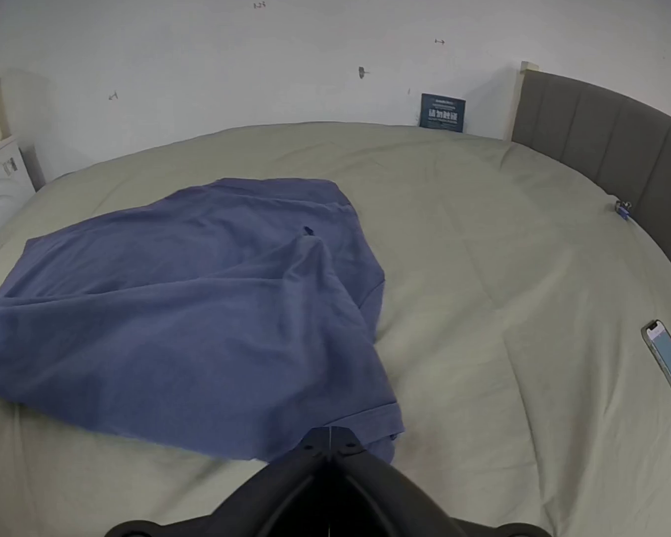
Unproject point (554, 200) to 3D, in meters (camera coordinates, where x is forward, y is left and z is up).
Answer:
(0.410, -0.398, 0.141)

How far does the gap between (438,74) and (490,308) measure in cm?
100.4

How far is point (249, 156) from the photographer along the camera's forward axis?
1.841 feet

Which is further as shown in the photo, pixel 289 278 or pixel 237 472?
pixel 289 278

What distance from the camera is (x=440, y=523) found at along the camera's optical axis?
0.042m

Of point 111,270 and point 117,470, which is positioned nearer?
point 117,470

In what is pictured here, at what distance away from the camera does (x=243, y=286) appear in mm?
215

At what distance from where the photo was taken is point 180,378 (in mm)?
162

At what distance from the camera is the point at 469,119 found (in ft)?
3.089

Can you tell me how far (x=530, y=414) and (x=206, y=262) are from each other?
1.024ft

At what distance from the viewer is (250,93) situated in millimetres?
882

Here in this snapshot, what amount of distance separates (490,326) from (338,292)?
134 millimetres

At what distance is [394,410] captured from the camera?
0.151m

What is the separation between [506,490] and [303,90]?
3.665ft

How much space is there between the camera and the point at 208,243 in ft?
0.937

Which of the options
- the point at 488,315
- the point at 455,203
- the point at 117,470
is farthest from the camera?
the point at 455,203

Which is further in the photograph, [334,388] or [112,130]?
[112,130]

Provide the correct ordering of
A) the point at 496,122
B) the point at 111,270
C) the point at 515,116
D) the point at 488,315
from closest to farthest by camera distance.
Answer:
the point at 488,315
the point at 111,270
the point at 515,116
the point at 496,122

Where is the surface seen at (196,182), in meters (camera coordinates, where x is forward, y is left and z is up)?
(0.460, 0.250, 0.163)

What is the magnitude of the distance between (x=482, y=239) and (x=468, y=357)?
17.3 centimetres

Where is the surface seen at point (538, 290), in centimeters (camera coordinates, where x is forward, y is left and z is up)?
(24.7, -21.4, -1.5)

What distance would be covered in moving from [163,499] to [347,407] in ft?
0.444

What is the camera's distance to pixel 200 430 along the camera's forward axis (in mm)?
141
